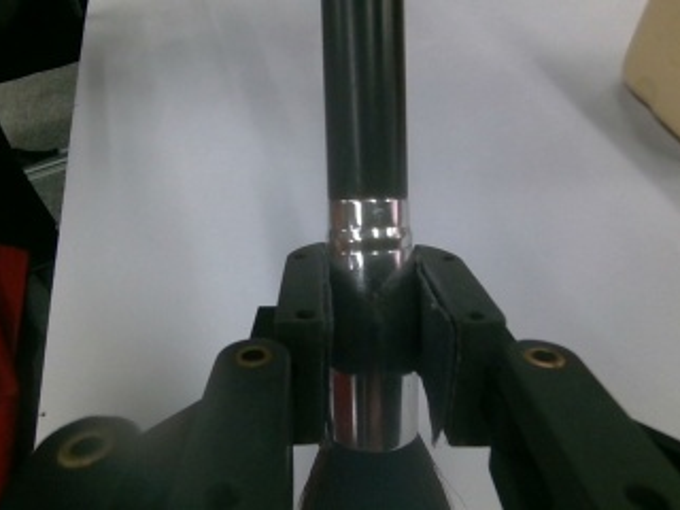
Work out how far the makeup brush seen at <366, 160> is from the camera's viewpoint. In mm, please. 76
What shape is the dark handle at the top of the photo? It is a long, straight cylinder.
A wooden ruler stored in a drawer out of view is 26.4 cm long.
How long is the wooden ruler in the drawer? The wooden ruler is 26.4 cm long.
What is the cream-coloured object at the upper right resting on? The white surface
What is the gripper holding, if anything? A brush with a dark handle
